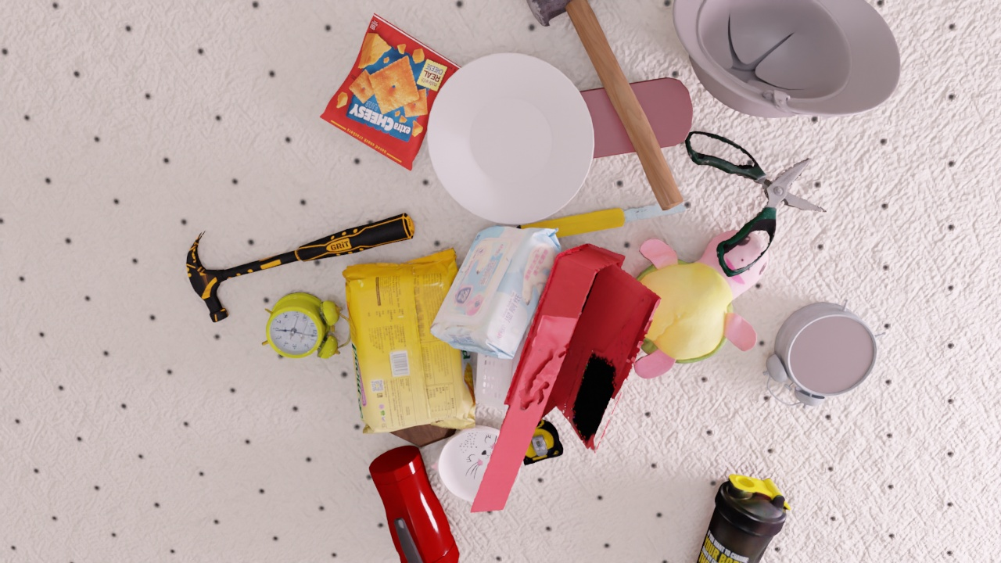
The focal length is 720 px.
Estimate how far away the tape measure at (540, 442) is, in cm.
102.2
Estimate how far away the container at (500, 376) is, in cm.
97.0
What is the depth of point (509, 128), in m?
0.876
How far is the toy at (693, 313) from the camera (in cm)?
93.0
